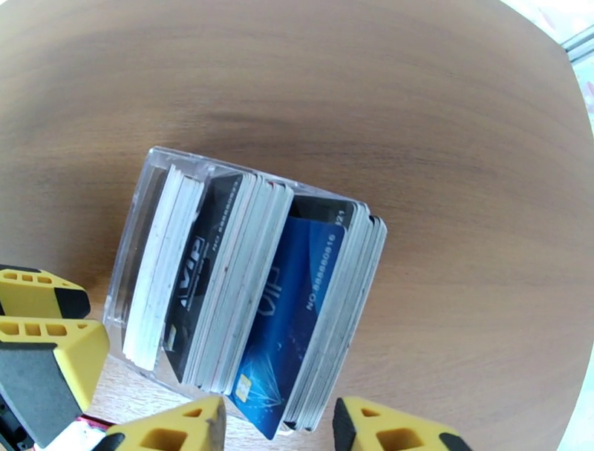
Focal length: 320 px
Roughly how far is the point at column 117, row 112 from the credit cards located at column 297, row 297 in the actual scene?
Close to 17.3 cm.
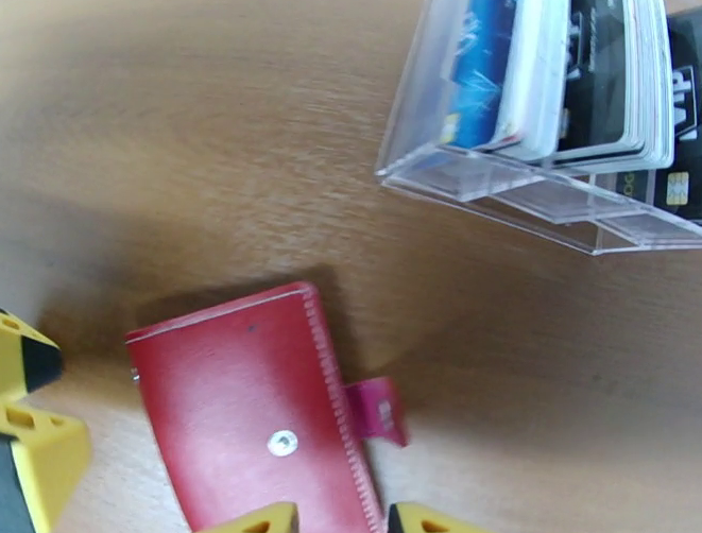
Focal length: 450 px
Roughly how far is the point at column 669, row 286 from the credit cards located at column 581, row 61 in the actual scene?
Close to 11.0 cm.
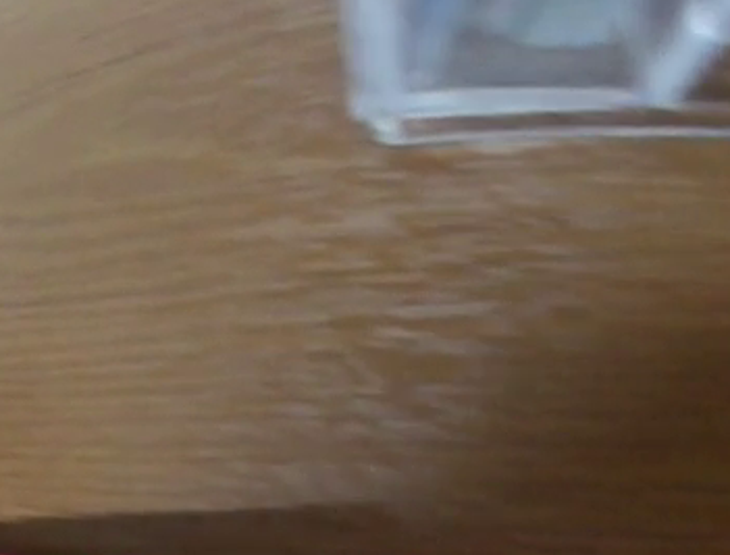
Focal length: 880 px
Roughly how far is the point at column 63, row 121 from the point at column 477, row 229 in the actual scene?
Close to 6.3 cm.
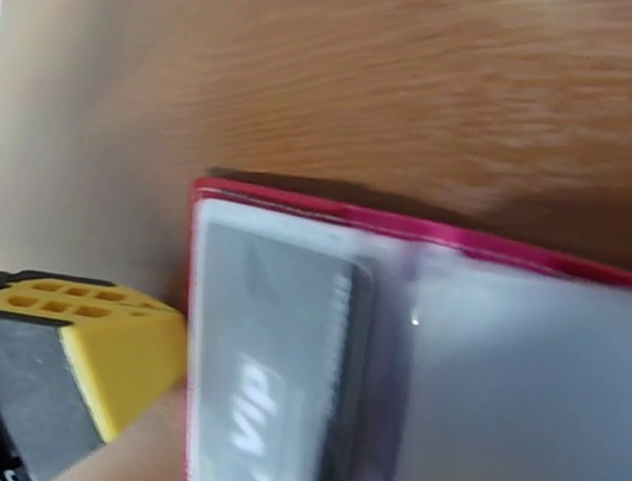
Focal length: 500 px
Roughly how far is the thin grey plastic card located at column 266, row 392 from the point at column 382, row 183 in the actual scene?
Close to 5.5 cm.
